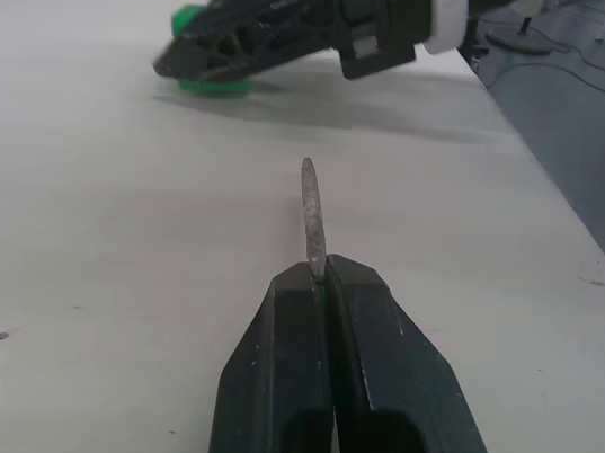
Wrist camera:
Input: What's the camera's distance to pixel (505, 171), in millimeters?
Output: 175 mm
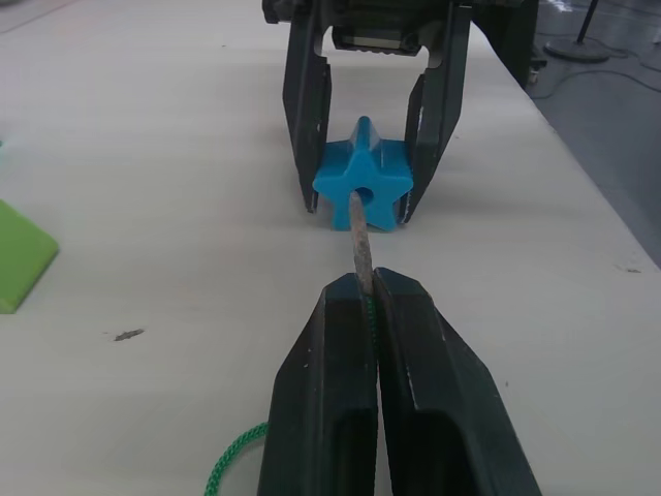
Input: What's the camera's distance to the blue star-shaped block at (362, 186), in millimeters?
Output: 138 mm
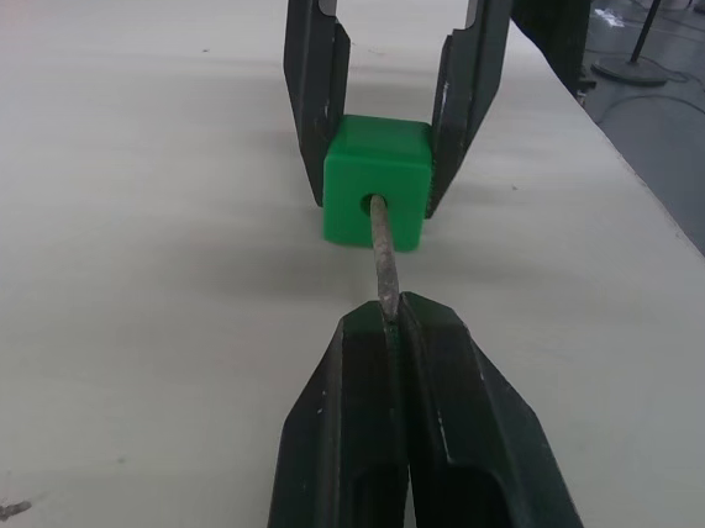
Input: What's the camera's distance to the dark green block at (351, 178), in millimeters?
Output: 130 mm
